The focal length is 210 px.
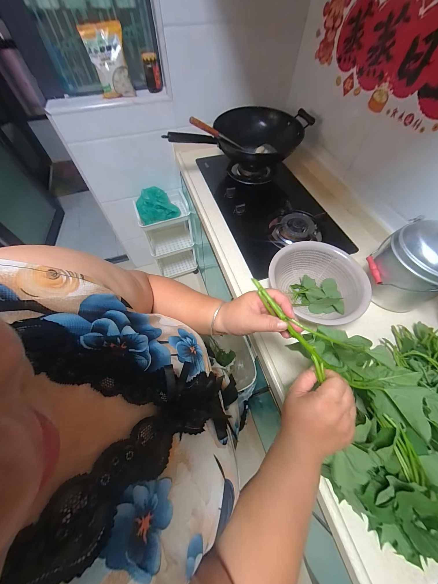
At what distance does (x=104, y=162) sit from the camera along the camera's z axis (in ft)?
3.586

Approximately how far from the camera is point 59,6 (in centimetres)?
77.3

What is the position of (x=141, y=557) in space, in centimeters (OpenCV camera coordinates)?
(-5.3, 18.1, 14.2)

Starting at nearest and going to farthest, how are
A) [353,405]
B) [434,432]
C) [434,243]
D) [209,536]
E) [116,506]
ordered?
[116,506]
[209,536]
[353,405]
[434,432]
[434,243]

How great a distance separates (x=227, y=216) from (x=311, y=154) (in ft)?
1.696

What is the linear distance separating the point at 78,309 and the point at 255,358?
22.07 inches

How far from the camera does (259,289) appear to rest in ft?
0.965

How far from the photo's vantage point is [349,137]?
0.830m

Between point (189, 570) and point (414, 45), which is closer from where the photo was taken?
point (189, 570)

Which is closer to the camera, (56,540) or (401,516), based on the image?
(56,540)

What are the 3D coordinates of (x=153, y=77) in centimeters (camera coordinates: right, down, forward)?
(-29.4, -96.5, 93.1)

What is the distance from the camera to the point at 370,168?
2.565 feet

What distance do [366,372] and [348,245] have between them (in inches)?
22.28

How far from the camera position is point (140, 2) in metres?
0.784

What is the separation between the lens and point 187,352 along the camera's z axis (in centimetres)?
28.9

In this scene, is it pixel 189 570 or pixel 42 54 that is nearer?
pixel 189 570

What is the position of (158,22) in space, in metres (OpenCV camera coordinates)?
(-0.240, -1.072, 0.823)

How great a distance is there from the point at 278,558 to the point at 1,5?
1.669 m

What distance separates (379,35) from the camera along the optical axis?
2.156ft

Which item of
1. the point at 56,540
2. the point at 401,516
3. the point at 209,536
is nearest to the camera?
the point at 56,540

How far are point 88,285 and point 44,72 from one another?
128.2cm

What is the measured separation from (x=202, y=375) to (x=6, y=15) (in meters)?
1.478

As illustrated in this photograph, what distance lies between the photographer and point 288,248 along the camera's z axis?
2.059ft
